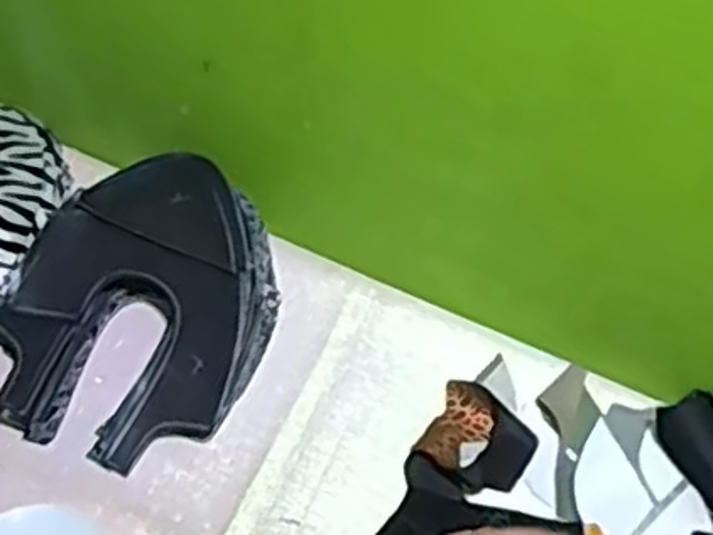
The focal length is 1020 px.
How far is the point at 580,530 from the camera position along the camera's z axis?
2.463ft

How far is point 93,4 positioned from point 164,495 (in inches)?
15.34

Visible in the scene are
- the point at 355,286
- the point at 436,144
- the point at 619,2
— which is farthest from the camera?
the point at 355,286

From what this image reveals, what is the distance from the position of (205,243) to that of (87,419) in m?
0.164

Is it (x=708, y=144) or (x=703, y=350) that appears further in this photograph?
(x=703, y=350)

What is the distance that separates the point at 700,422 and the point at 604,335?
0.102m

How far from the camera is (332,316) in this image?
0.854m

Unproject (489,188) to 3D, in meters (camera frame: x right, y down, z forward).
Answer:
(0.099, -0.060, 0.770)

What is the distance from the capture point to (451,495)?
2.535ft

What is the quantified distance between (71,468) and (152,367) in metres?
0.097

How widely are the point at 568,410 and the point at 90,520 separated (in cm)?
37.1

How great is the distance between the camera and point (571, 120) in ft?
2.290

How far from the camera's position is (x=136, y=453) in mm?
759

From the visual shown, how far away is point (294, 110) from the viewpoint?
0.763 meters

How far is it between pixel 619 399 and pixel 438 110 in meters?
0.286

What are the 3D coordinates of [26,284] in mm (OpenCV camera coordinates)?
(-263, 13, 793)

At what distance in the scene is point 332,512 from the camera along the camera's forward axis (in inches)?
29.94

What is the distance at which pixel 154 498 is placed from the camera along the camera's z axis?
749 mm

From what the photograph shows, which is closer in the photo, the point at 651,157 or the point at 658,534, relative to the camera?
the point at 651,157

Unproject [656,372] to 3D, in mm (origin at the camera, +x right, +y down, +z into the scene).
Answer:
(239, 84, 827)

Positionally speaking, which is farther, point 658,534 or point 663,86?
point 658,534

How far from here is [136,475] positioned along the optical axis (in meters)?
0.757

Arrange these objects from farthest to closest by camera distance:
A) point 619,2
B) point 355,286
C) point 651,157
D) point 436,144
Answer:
point 355,286, point 436,144, point 651,157, point 619,2
